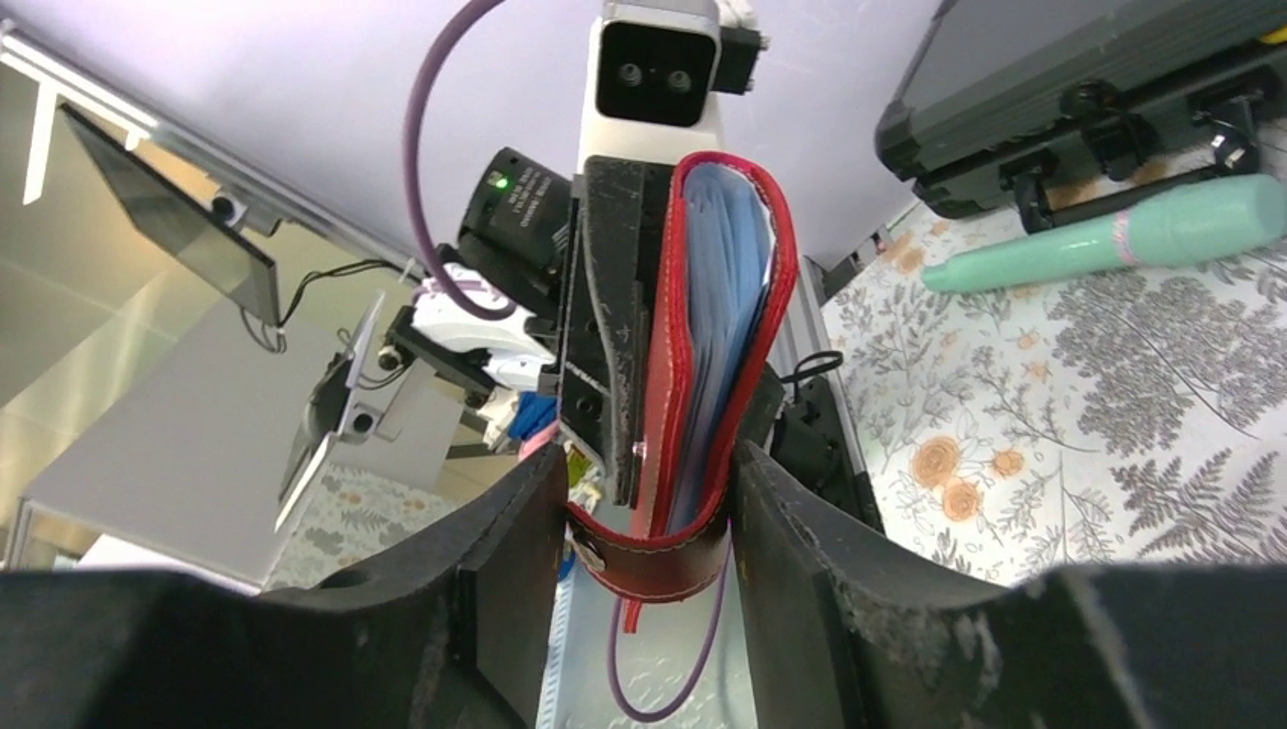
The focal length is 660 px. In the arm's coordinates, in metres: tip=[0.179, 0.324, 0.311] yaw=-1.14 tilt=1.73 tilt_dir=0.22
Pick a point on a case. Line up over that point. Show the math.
Case: pixel (1093, 91)
Where the gripper would land: below the picture
Gap right in the picture ≈ 0.175 m
Gap up in the picture ≈ 0.323 m
Picture right, in the arm's axes = (cos(yaw), sin(yaw)) = (cos(-1.14), sin(-1.14)) = (0.418, -0.909)
Picture up, in the arm's axes = (-sin(yaw), cos(yaw)) = (0.909, 0.418)
Move = gap right * picture right + gap up * picture up = 0.175 * (0.418, -0.909) + 0.323 * (0.909, 0.418) = (0.367, -0.024) m
New position = tip + move = (0.179, 0.324) + (0.367, -0.024) = (0.546, 0.300) m
Length of the move = sqrt(0.367^2 + (-0.024)^2) = 0.368 m
Lined up to begin with (within 0.02 m)? 0.368 >= 0.02, so no
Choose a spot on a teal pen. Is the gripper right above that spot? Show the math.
Teal pen: pixel (1122, 234)
Where the gripper would land: below the picture
Gap right in the picture ≈ 0.124 m
Gap up in the picture ≈ 0.256 m
Picture right, in the arm's axes = (cos(yaw), sin(yaw)) = (cos(-1.14), sin(-1.14)) = (0.418, -0.909)
Picture up, in the arm's axes = (-sin(yaw), cos(yaw)) = (0.909, 0.418)
Move = gap right * picture right + gap up * picture up = 0.124 * (0.418, -0.909) + 0.256 * (0.909, 0.418) = (0.285, -0.006) m
New position = tip + move = (0.179, 0.324) + (0.285, -0.006) = (0.464, 0.318) m
Length of the move = sqrt(0.285^2 + (-0.006)^2) = 0.285 m
Lined up (within 0.02 m)? 0.285 >= 0.02, so no
